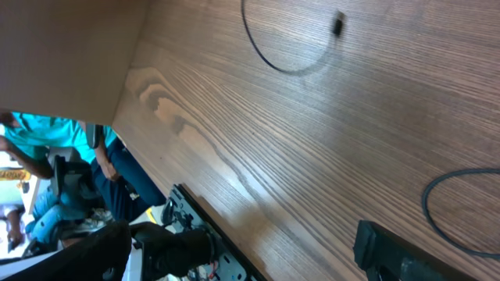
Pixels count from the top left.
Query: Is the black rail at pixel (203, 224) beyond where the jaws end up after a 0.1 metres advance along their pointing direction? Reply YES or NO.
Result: YES.
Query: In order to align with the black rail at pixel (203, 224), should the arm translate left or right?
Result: I'd say left.
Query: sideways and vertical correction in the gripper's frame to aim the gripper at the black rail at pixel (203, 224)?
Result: Shift 0.081 metres to the left and 0.259 metres down.
